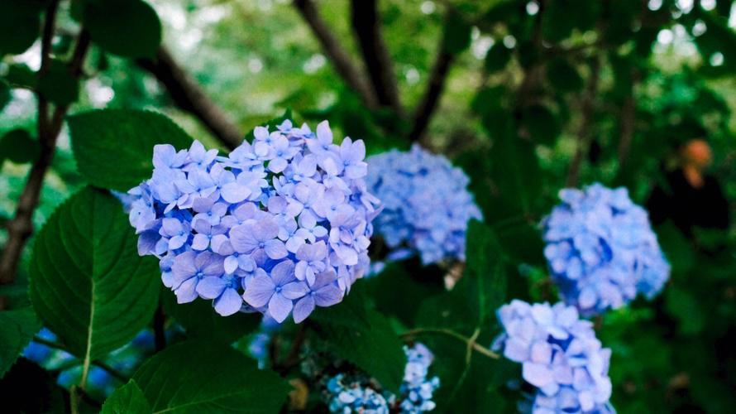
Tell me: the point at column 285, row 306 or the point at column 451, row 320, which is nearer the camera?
the point at column 285, row 306

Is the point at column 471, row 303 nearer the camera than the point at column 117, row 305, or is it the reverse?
the point at column 117, row 305

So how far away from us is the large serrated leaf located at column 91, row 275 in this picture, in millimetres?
643mm

